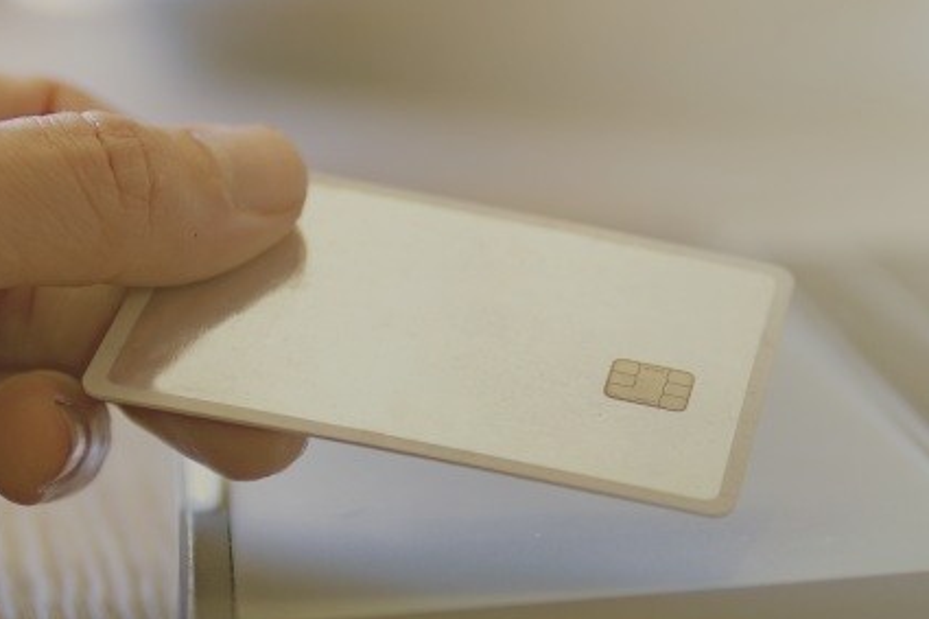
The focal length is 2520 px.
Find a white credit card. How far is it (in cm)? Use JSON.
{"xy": [471, 348], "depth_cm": 32.3}
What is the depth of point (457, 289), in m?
0.330
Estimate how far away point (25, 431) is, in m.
0.350
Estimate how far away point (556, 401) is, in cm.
31.8
